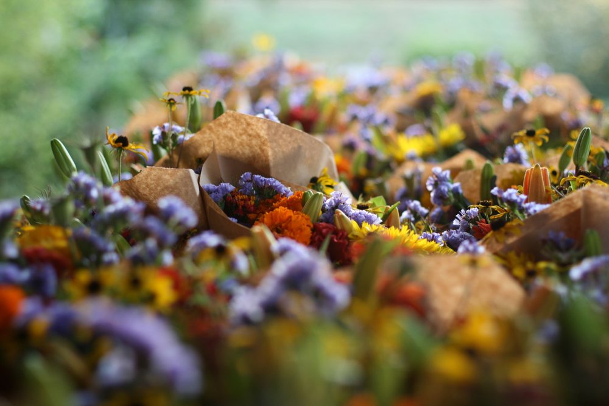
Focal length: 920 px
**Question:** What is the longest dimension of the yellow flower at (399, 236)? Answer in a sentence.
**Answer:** It measures roughly 4.6 inches.

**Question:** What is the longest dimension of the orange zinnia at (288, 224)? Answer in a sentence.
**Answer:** It measures roughly 2.2 inches.

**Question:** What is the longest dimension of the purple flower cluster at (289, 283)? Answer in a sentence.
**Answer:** It measures roughly 3.7 inches.

